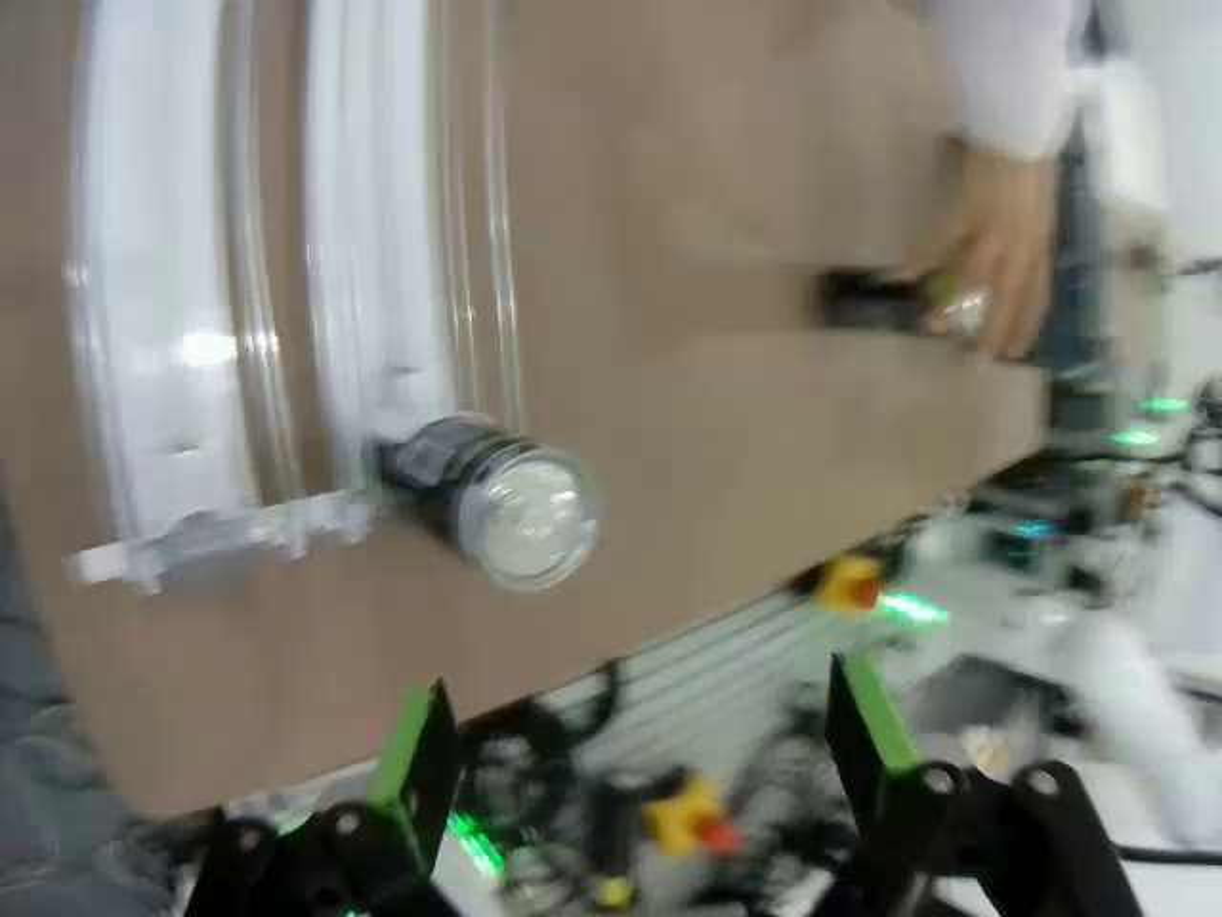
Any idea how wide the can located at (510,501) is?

Approx. 1.9 inches

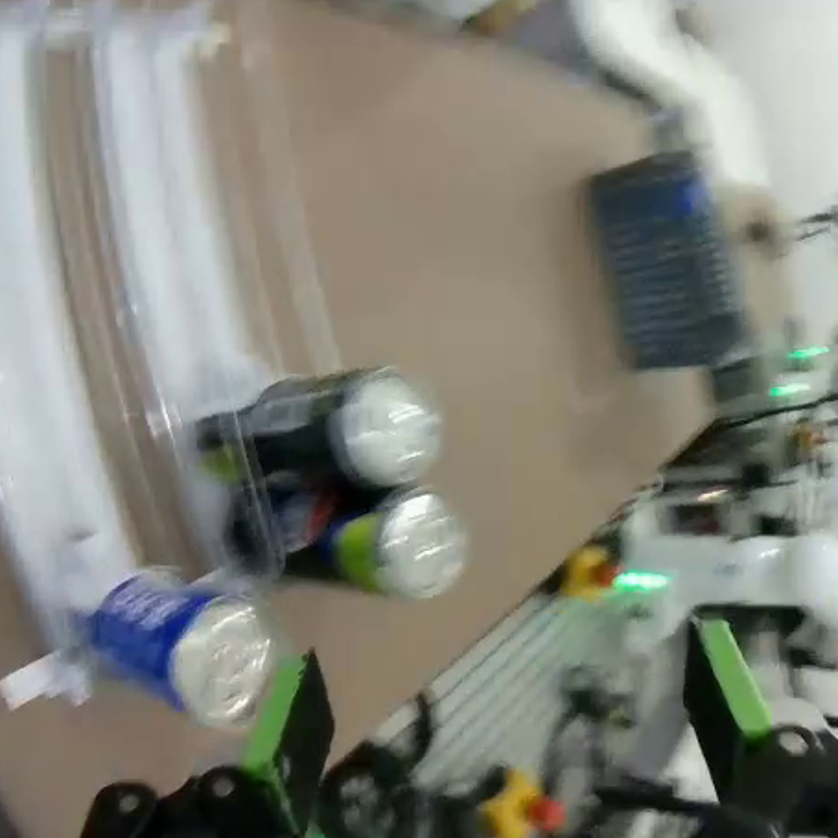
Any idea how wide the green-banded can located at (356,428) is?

Approx. 1.9 inches

